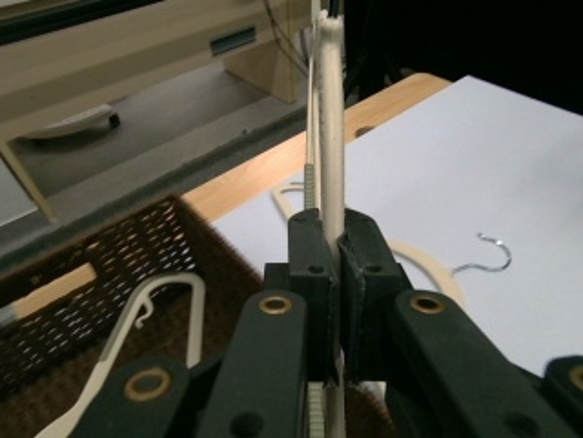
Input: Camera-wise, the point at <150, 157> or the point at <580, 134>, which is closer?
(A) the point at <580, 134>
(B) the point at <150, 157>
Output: A
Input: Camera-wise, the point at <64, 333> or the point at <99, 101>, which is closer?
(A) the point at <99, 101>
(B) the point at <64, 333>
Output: B
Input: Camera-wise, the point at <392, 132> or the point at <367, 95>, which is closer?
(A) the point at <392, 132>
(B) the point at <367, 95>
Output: A
